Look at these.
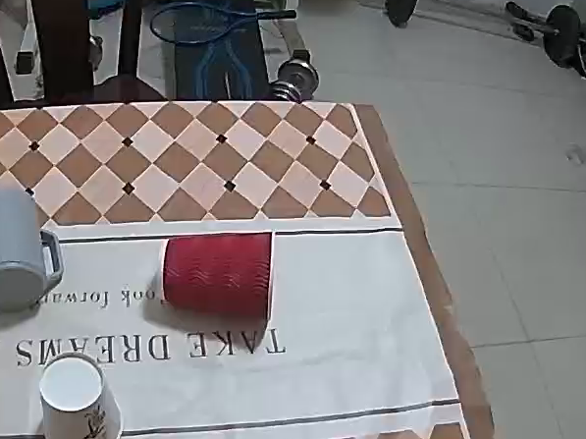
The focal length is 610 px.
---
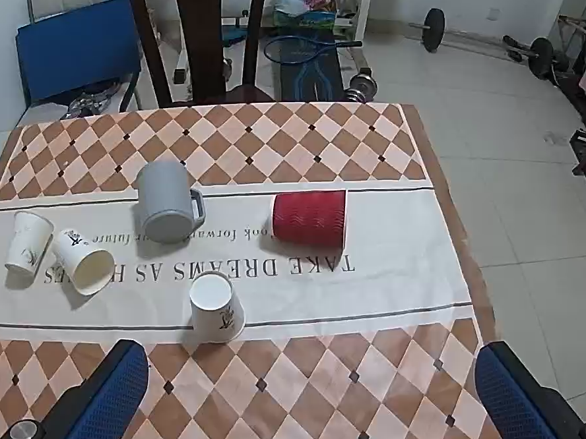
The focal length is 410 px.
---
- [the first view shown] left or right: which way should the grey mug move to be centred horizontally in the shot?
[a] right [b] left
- [a] right
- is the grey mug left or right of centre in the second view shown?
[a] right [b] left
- [b] left
